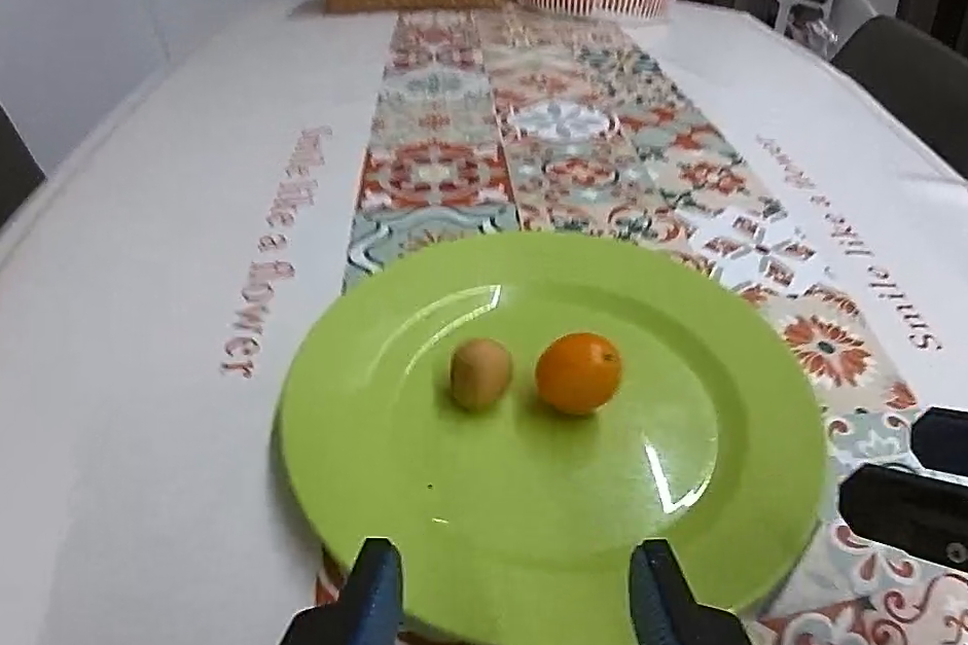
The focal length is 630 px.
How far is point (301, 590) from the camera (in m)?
0.205
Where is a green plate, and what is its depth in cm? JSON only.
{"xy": [418, 517], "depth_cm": 21.7}
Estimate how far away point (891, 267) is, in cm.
37.2
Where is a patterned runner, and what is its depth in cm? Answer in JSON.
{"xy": [556, 130], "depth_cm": 46.8}
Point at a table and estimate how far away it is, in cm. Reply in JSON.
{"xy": [60, 467], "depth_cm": 22.9}
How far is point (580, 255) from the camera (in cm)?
31.5
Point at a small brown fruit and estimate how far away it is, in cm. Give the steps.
Position in the image: (480, 375)
Edge pixels: (476, 412), (484, 339)
Span in pixels = sqrt((484 - 476)**2 + (412 - 339)**2) = 73 px
Physical span ~ 3.0 cm
Distance from the camera = focal length * physical span / span in pixels = 630 * 3.0 / 73 = 25.9 cm
